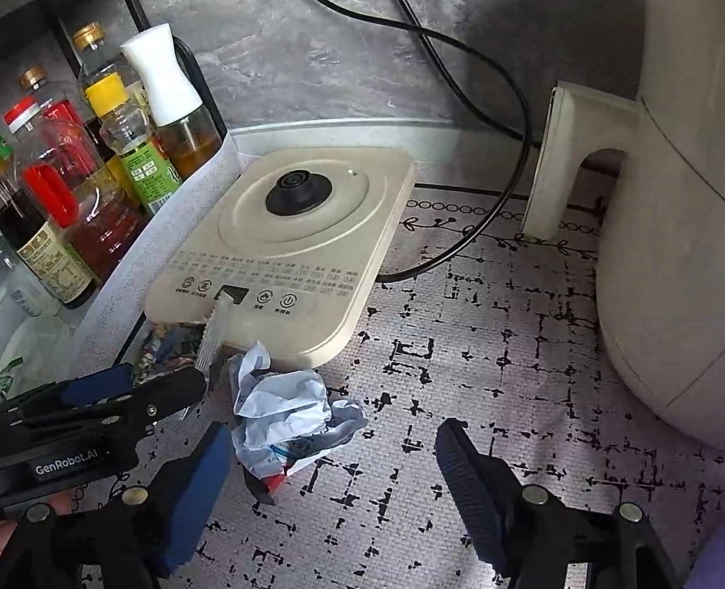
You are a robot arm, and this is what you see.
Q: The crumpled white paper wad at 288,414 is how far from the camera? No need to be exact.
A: roughly 15 centimeters
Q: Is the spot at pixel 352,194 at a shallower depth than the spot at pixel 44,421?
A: no
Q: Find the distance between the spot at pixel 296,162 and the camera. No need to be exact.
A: roughly 33 centimeters
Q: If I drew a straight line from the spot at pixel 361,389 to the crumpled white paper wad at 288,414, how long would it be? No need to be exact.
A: roughly 6 centimeters
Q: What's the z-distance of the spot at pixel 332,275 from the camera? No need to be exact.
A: roughly 22 centimeters
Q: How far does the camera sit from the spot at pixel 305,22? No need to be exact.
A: roughly 25 centimeters
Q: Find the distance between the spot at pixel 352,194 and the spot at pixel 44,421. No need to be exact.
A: roughly 25 centimeters
